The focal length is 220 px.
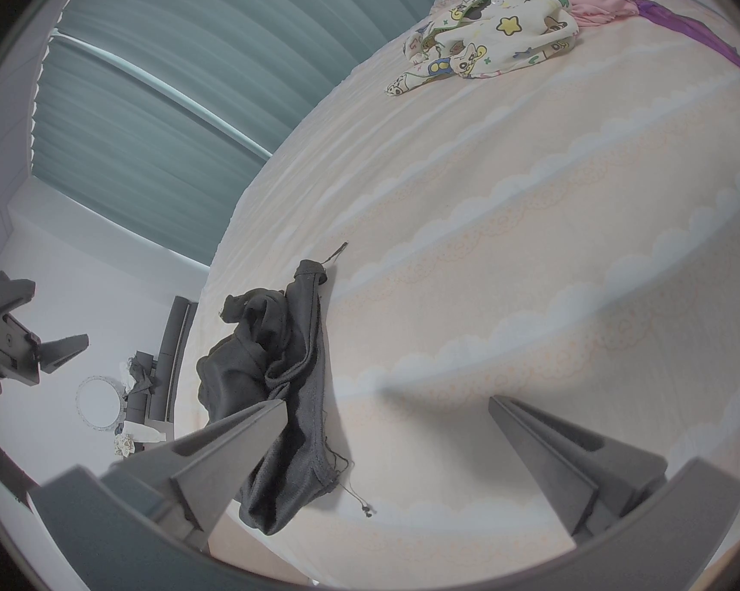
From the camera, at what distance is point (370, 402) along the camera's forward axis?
0.128m

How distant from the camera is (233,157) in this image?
132.3cm

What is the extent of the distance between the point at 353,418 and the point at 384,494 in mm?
49

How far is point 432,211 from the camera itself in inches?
5.74

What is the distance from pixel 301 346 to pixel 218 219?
2.201 m

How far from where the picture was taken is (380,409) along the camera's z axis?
0.122 m

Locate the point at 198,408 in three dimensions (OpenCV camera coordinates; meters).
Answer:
(-0.367, 0.240, 0.377)

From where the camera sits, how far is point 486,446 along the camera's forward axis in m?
0.079

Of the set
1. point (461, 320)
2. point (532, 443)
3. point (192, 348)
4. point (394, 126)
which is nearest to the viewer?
point (532, 443)

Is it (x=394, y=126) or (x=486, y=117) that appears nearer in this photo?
(x=486, y=117)

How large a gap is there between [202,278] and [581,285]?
2879 mm

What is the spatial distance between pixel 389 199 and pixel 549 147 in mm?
127

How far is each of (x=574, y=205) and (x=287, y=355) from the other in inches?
8.51

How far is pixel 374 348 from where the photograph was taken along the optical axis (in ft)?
0.463

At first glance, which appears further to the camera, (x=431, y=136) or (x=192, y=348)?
(x=192, y=348)

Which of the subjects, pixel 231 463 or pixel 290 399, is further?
pixel 290 399

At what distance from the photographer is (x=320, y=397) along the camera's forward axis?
14.7 centimetres

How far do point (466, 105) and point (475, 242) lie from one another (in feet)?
0.522

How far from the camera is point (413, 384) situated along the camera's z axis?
115mm

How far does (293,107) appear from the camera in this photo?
111.8cm

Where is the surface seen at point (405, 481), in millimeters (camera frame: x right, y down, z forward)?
(17, 96, 94)

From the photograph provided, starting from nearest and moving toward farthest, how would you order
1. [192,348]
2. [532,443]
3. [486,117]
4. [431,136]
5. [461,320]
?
1. [532,443]
2. [461,320]
3. [486,117]
4. [431,136]
5. [192,348]

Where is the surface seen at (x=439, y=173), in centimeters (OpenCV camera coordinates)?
(5.3, -9.4, 15.3)
